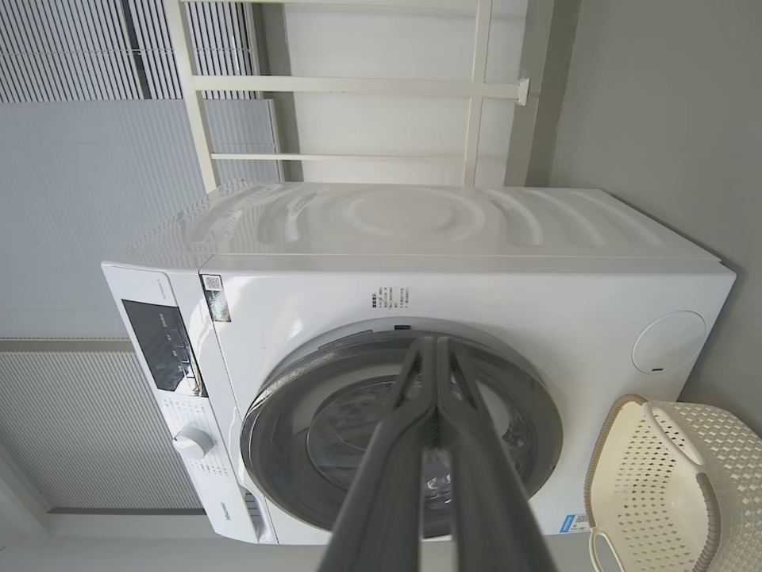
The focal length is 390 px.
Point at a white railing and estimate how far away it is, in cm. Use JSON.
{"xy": [197, 84], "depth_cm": 102.9}
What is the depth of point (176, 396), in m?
0.55
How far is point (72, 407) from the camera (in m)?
1.75
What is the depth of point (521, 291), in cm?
47.5
